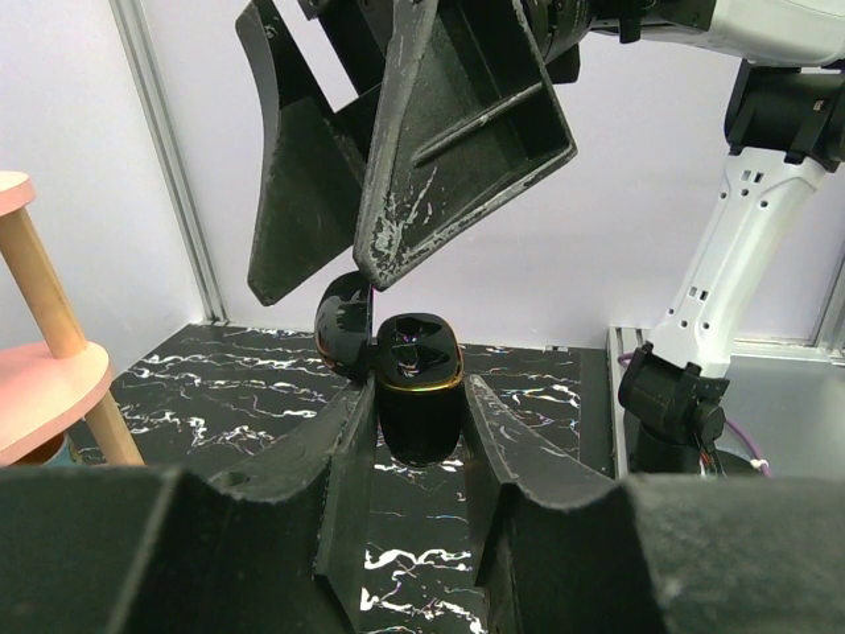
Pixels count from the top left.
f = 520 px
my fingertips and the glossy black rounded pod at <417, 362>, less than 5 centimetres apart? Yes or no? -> Yes.
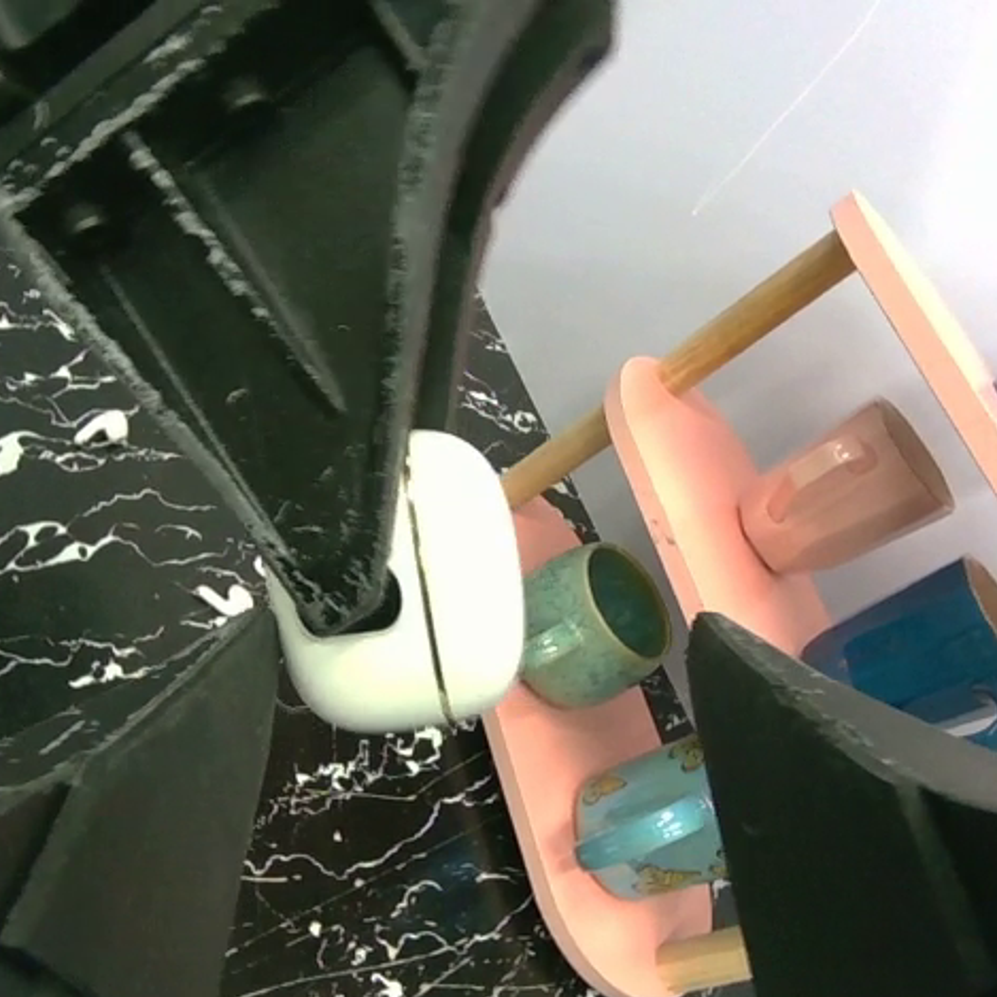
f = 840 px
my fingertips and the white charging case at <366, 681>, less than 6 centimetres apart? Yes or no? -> Yes.
